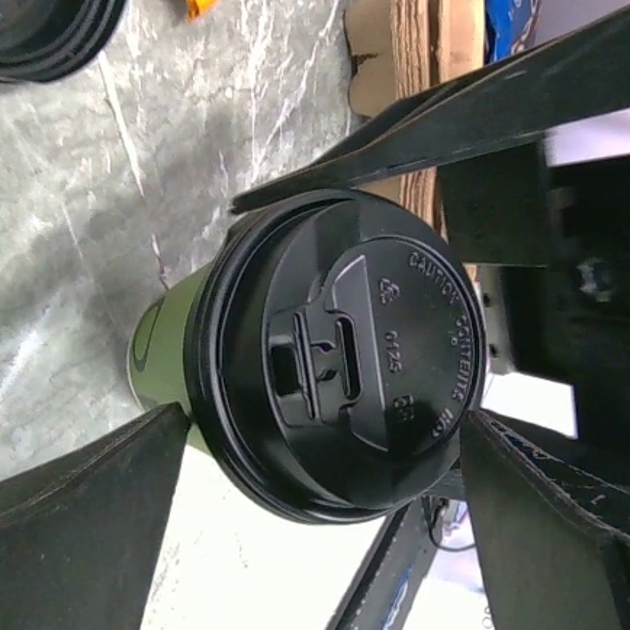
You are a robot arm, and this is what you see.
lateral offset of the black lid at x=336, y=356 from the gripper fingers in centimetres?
Right 0.4 centimetres
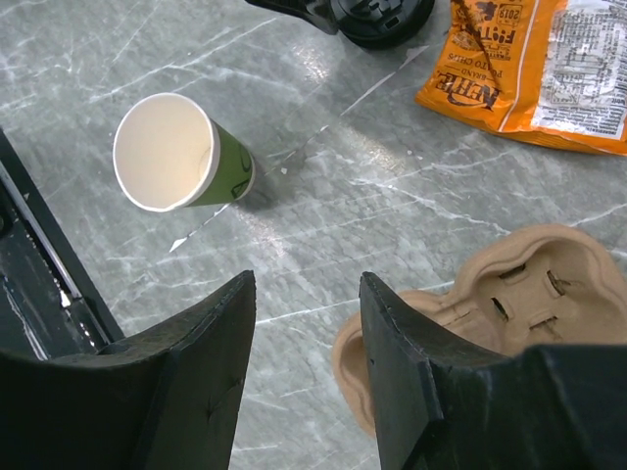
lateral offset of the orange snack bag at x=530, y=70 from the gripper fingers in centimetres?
Right 17.2 centimetres
